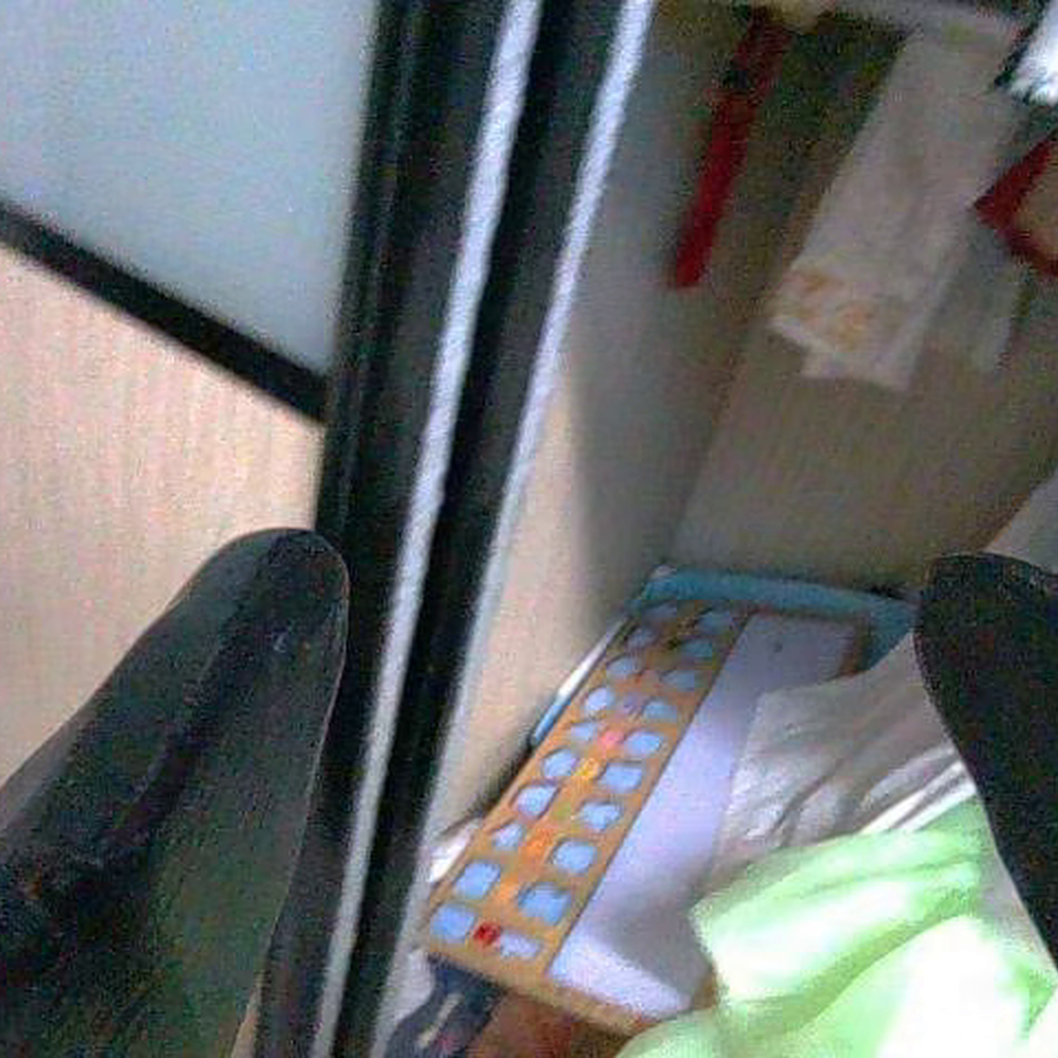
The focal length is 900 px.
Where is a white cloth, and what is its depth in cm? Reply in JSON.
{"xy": [862, 292], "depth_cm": 50.2}
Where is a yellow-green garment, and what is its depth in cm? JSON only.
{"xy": [867, 946], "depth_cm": 40.5}
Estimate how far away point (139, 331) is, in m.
0.368
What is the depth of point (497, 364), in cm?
30.3
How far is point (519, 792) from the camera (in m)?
0.660
